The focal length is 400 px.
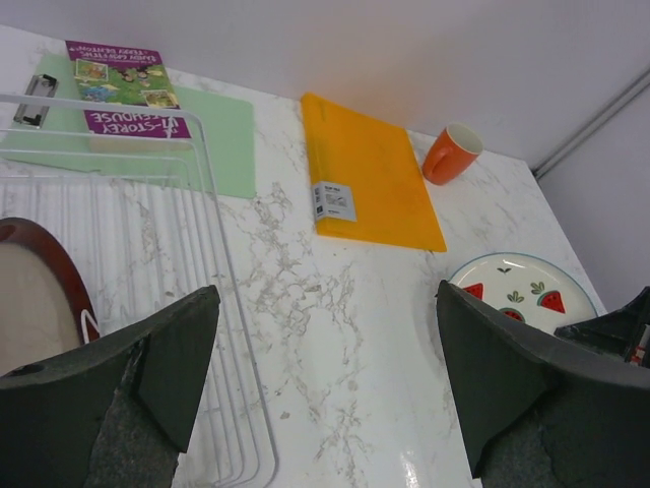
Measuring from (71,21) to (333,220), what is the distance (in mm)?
488

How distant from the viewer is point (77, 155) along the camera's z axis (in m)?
0.454

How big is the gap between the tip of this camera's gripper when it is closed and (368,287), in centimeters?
43.4

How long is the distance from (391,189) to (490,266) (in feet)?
0.705

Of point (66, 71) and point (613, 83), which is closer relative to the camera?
point (66, 71)

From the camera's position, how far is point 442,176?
0.762 m

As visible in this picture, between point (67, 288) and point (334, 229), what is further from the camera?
point (334, 229)

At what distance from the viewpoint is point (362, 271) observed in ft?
1.929

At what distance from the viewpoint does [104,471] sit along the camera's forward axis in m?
0.077

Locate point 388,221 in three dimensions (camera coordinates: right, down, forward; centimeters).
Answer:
(9.6, -4.1, 66.4)

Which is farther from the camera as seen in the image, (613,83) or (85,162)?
(613,83)

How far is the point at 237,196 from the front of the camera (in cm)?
57.2

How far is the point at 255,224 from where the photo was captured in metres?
0.559

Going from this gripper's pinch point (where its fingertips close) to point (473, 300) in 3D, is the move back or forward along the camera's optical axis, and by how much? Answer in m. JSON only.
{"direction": "back", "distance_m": 0.028}

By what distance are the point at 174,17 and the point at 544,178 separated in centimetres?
91.1

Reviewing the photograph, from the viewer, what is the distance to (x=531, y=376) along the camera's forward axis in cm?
7.8

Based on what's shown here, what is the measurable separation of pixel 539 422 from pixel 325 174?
59.9cm

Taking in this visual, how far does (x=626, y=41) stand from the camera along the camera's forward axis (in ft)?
2.442

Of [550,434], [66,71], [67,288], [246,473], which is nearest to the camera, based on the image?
[550,434]

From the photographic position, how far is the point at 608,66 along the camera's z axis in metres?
0.788

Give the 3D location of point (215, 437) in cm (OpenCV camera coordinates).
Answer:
(-11.5, 19.2, 39.5)

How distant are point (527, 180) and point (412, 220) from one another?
17.03 inches

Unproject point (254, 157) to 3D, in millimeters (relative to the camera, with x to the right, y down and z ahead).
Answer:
(-121, -140, 630)

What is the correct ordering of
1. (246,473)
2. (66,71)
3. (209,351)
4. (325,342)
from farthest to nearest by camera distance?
1. (66,71)
2. (325,342)
3. (246,473)
4. (209,351)

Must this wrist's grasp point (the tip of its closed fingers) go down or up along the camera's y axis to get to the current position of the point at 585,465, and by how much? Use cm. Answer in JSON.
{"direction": "down", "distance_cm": 1.8}

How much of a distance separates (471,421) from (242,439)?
1.159 ft

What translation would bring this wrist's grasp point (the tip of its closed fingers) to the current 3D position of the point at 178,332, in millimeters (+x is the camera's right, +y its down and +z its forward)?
(-41, 6, -39)
